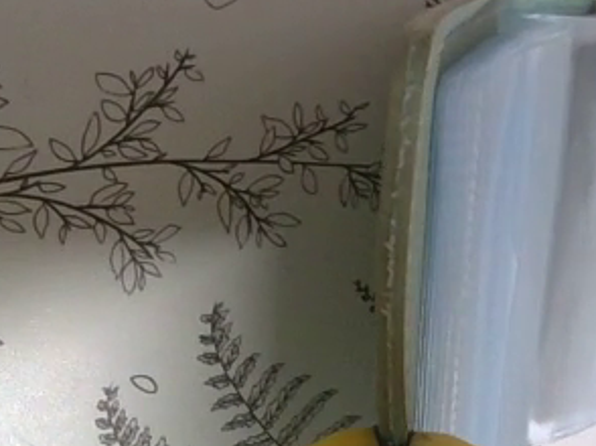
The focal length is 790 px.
In the comparison between the surface at 509,57 and the card holder at 594,226, the closer to the camera is the surface at 509,57.
The estimated depth of the surface at 21,325 from the camera is 11.2 cm.
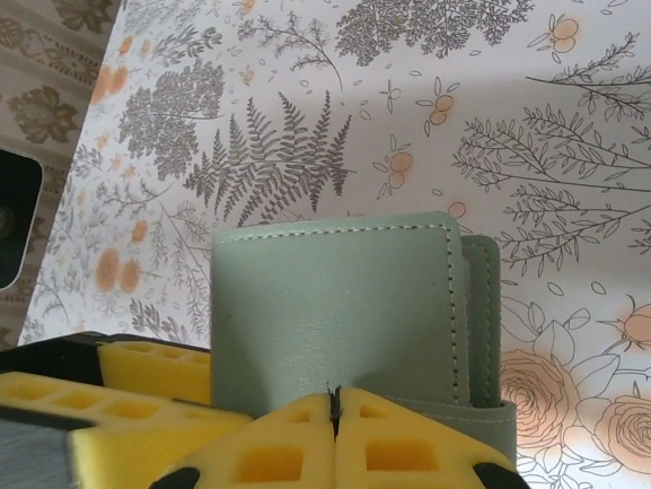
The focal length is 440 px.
In the comparison between the surface at 1,77 and the wallet at 326,314, the closer to the camera is the wallet at 326,314.
The estimated depth of the surface at 311,145 from the camera is 27.9 cm.
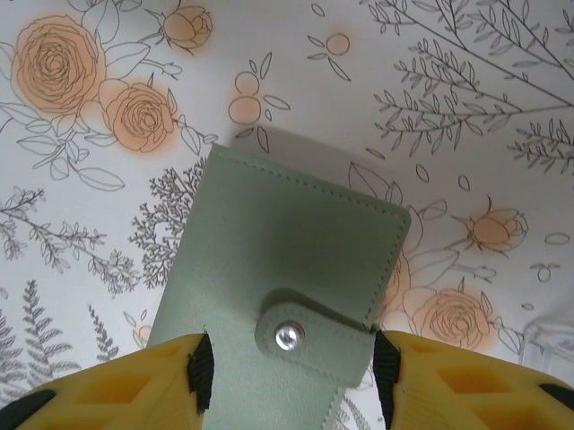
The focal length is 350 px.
The estimated depth of the surface at 85,121 from the camera is 14.2 cm.
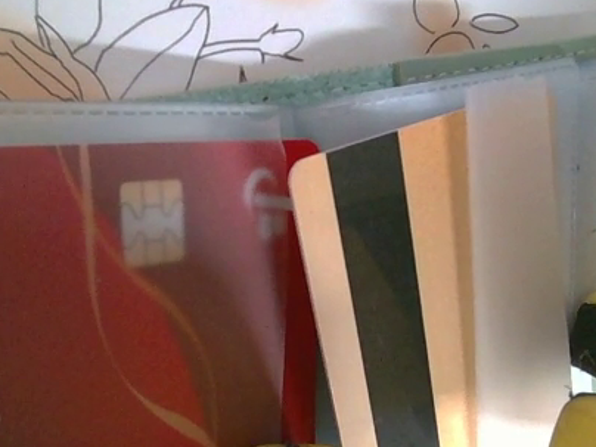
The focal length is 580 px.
The estimated depth of the red card at 68,350 from the camera is 6.9 cm.
